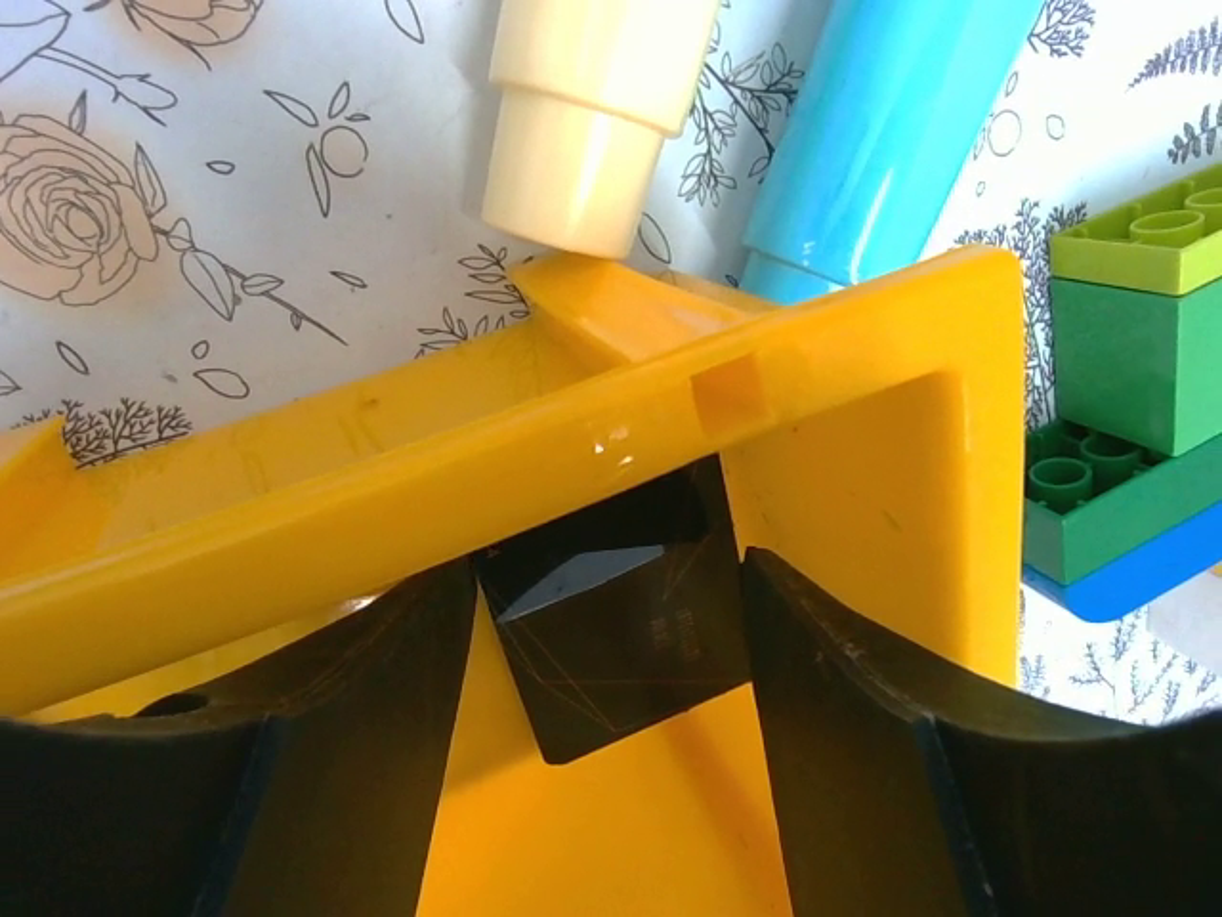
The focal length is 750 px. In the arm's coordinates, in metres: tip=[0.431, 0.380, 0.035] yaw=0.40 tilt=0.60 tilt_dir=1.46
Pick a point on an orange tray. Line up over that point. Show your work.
Orange tray: pixel (573, 451)
Spot straight below the gripper: (596, 554)
Error right in the image ≈ -0.025 m
Error up in the image ≈ 0.047 m
Image right, in the arm's axes = (cos(yaw), sin(yaw)) = (cos(0.40), sin(0.40)) = (0.921, 0.389)
Image up, in the arm's axes = (-sin(yaw), cos(yaw)) = (-0.389, 0.921)
Move = error right × image right + error up × image up = -0.025 × (0.921, 0.389) + 0.047 × (-0.389, 0.921) = (-0.041, 0.034) m
New position = tip + move = (0.431, 0.380) + (-0.041, 0.034) = (0.390, 0.414) m
Length of the move = √((-0.041)² + 0.034²) = 0.053 m
Lined up already (within 0.02 m)? 0.053 ≥ 0.02, so no
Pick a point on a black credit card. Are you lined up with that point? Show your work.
Black credit card: pixel (623, 661)
Spot straight below the gripper: (596, 554)
Error right in the image ≈ 0.006 m
Error up in the image ≈ -0.029 m
Image right, in the arm's axes = (cos(yaw), sin(yaw)) = (cos(0.40), sin(0.40)) = (0.921, 0.389)
Image up, in the arm's axes = (-sin(yaw), cos(yaw)) = (-0.389, 0.921)
Move = error right × image right + error up × image up = 0.006 × (0.921, 0.389) + (-0.029) × (-0.389, 0.921) = (0.017, -0.024) m
New position = tip + move = (0.431, 0.380) + (0.017, -0.024) = (0.448, 0.356) m
Length of the move = √(0.017² + (-0.024)²) = 0.029 m
Lined up (within 0.02 m)? 0.029 ≥ 0.02, so no
